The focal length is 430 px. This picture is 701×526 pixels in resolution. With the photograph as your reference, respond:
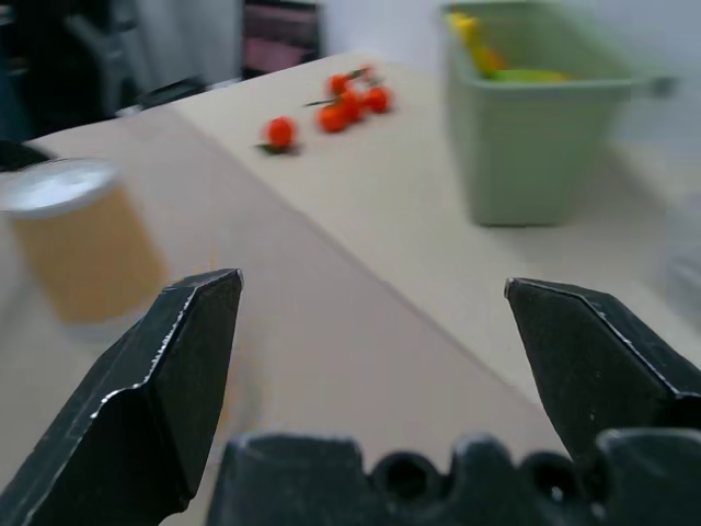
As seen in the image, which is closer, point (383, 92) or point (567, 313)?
point (567, 313)

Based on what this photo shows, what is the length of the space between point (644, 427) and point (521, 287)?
4.1 centimetres

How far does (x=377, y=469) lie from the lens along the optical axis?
2.28 inches

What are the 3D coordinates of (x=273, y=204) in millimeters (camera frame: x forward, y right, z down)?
(492, -80, -65)

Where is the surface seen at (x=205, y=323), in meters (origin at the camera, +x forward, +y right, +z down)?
(0.076, -0.024, 0.011)

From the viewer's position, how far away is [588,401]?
0.236ft

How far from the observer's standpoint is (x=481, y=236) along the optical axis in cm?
42.5

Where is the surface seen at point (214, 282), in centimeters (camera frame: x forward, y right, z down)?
(8.5, -2.5, 0.4)

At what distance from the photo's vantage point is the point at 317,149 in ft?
1.938

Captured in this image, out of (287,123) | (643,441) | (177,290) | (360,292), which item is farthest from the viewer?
(287,123)

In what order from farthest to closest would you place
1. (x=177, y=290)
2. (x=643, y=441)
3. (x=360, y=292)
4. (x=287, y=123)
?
(x=287, y=123), (x=360, y=292), (x=177, y=290), (x=643, y=441)

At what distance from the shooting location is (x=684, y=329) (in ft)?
1.062

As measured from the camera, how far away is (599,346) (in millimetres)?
69

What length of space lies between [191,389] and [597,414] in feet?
0.215

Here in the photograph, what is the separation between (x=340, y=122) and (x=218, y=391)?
0.566m

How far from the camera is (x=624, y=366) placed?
64mm

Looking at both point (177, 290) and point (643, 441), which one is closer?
point (643, 441)

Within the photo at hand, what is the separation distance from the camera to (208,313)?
0.078m

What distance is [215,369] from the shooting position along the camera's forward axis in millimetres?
80

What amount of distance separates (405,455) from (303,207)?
437 mm

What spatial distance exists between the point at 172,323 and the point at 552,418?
7.2cm

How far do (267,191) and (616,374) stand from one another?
18.81 inches

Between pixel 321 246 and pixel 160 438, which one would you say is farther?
pixel 321 246
